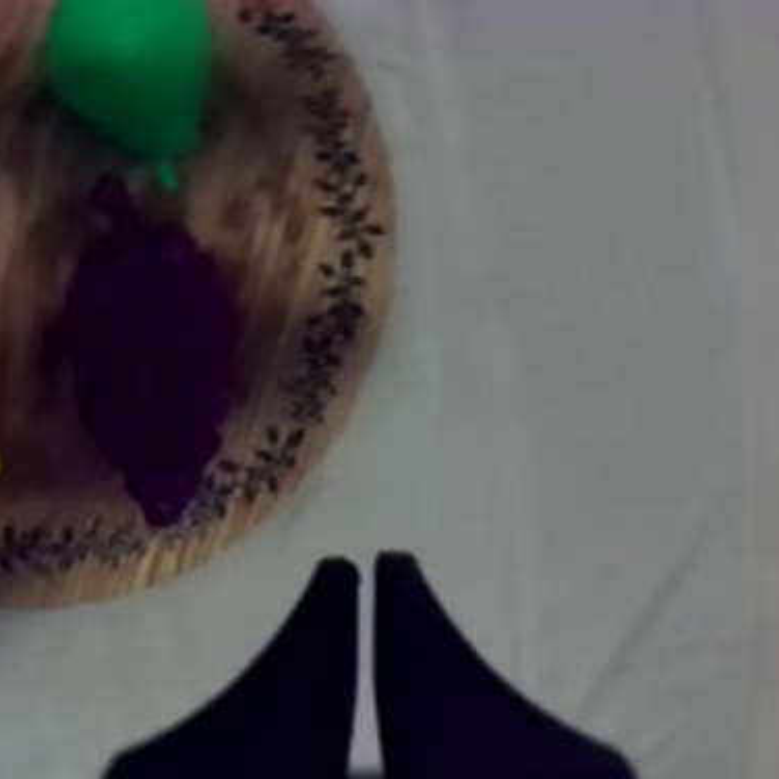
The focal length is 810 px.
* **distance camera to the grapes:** 27 centimeters
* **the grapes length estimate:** 9 centimeters
